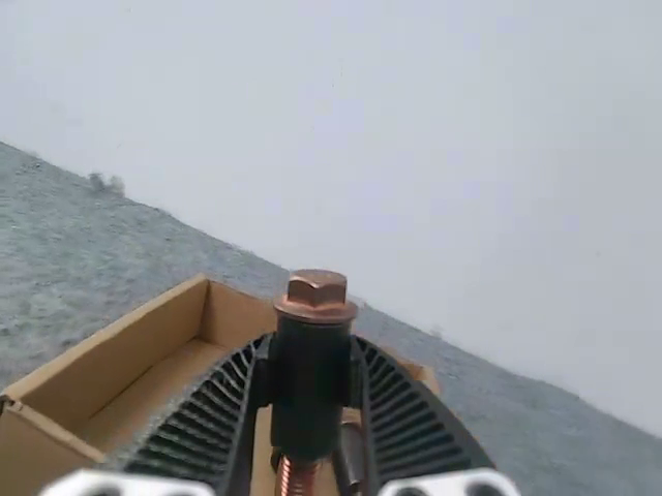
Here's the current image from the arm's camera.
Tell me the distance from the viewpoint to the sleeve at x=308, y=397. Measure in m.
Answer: 0.114 m.
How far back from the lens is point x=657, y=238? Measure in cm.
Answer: 34.9 cm.
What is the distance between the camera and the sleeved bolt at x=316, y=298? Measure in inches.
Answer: 4.4 in.
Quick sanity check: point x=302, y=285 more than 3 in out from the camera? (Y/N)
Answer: Y.
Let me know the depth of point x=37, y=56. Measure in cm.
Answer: 43.0 cm.
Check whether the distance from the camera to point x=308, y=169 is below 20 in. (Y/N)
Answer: Y.
